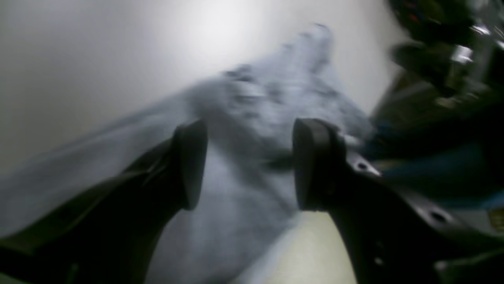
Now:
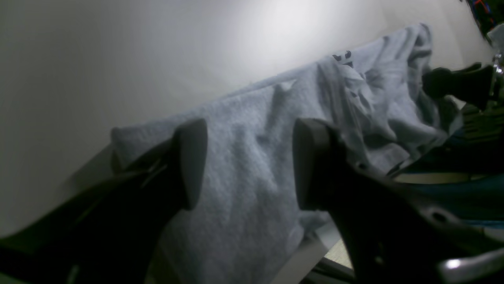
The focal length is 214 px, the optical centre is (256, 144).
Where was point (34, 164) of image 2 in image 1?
out of view
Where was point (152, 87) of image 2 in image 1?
out of view
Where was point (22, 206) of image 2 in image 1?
out of view
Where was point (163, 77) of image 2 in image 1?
out of view
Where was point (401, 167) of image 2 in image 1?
hidden
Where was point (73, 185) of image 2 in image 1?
out of view
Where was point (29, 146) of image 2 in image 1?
out of view
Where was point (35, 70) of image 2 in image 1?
out of view
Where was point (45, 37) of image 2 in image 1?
out of view
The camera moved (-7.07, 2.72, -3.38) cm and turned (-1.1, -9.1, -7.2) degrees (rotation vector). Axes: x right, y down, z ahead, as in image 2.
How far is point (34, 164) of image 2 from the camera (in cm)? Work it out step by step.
Same point in image 1: out of view, so can't triangulate
Estimated depth: about 13.6 cm
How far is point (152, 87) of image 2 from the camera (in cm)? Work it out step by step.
Same point in image 1: out of view, so can't triangulate
Estimated depth: about 17.5 cm
